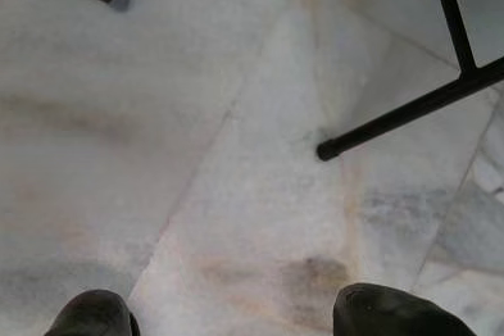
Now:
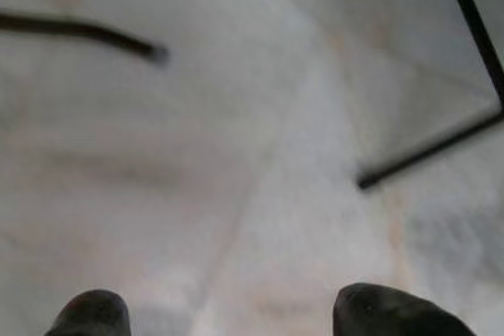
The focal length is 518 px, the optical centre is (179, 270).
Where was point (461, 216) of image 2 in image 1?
[420, 193]
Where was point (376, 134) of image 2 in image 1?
[342, 101]
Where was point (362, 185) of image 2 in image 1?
[321, 153]
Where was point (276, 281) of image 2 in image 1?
[224, 246]
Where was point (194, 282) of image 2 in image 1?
[139, 241]
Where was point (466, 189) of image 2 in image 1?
[428, 166]
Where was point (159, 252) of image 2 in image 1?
[106, 206]
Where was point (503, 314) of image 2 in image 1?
[452, 296]
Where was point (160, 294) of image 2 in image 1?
[104, 250]
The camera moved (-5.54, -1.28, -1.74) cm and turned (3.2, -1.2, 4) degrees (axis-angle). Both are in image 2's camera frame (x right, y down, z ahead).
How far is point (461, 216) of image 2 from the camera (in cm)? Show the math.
Match in image 1: (420, 193)
Lens distortion: small
With the camera's turn undone = (420, 193) rotated by (-3.2, 1.2, -4) degrees = (426, 205)
Disparity in x = 426 - 461 = -35 px
Pixels from centre = 426 - 179 = 247 px
Depth = (focal length × move right - pixels from centre × move ahead) / disparity = (518 × (-5.54) - 247 × (-1.74)) / (-35) = (-2869.72 - (-429.78)) / (-35) = -2439.94 / (-35) = 69.7 cm
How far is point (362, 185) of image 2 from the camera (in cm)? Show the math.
Match in image 1: (321, 153)
Lens distortion: small
With the camera's turn undone = (321, 153) rotated by (-3.2, 1.2, -4) degrees = (324, 173)
Disparity in x = 324 - 362 = -38 px
Pixels from centre = 324 - 179 = 145 px
Depth = (focal length × move right - pixels from centre × move ahead) / disparity = (518 × (-5.54) - 145 × (-1.74)) / (-38) = (-2869.72 - (-252.3)) / (-38) = -2617.42 / (-38) = 68.9 cm
